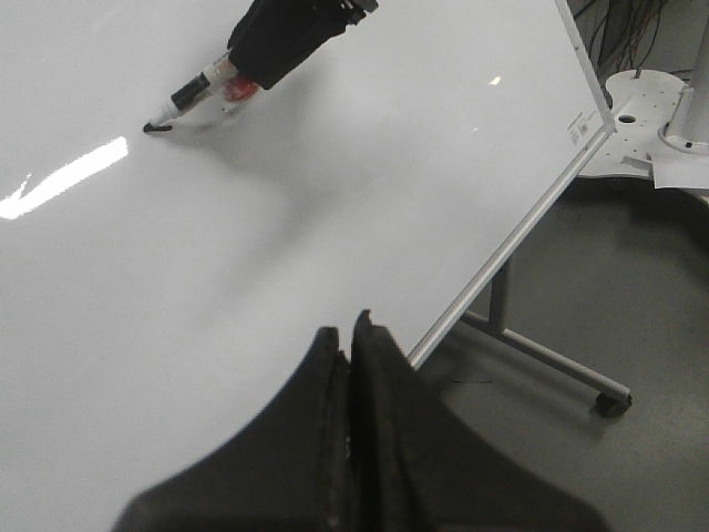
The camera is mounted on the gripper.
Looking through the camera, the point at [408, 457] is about 0.071 meters away.
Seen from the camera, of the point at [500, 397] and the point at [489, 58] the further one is the point at [500, 397].
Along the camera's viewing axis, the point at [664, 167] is 1.593 meters out.
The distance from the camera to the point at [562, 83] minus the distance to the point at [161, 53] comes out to 0.299 meters.
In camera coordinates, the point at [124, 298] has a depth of 0.364 meters.
